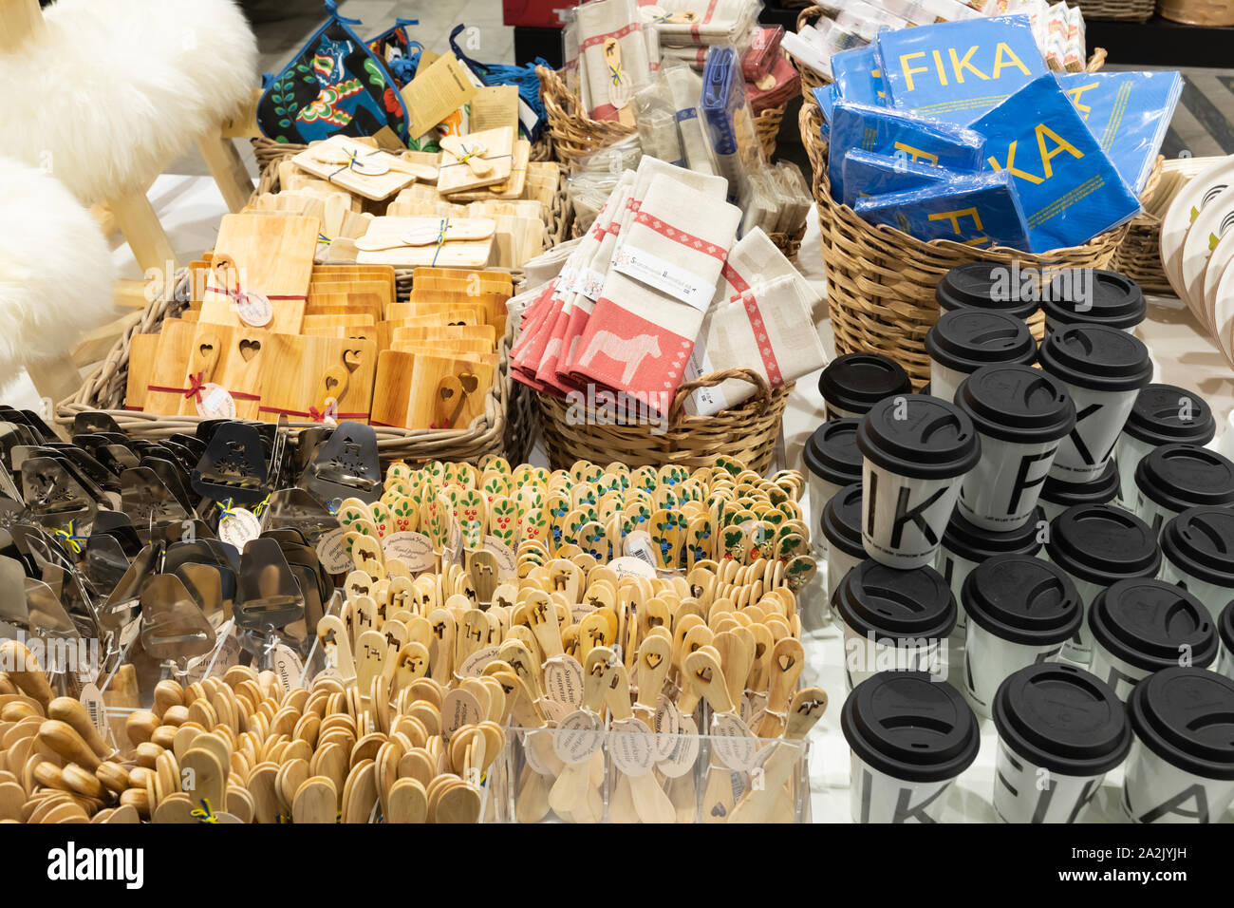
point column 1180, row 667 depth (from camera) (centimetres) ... 100
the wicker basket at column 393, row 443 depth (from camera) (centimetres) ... 133
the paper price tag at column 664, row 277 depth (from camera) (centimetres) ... 138
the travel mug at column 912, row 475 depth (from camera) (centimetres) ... 102
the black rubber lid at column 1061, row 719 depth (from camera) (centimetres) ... 98
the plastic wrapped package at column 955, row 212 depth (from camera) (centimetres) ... 128
